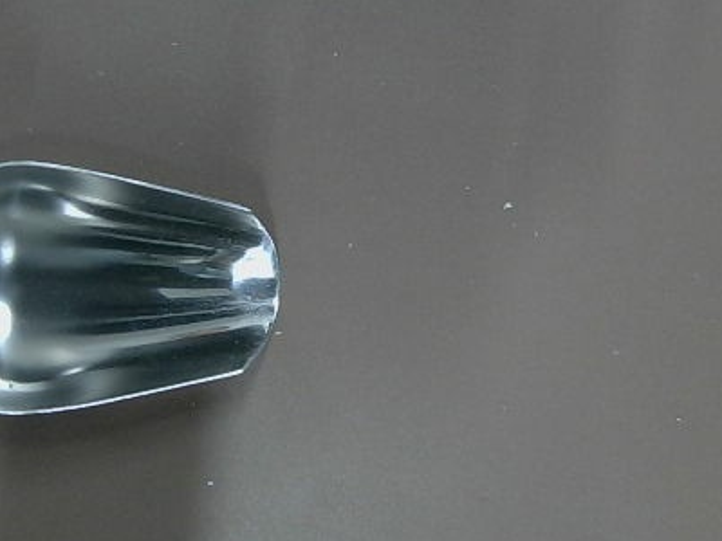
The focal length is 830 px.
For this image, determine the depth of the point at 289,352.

36.6 centimeters

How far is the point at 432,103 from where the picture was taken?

36.3 centimeters

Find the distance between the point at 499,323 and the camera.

36.9 centimeters

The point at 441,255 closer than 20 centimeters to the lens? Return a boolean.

False

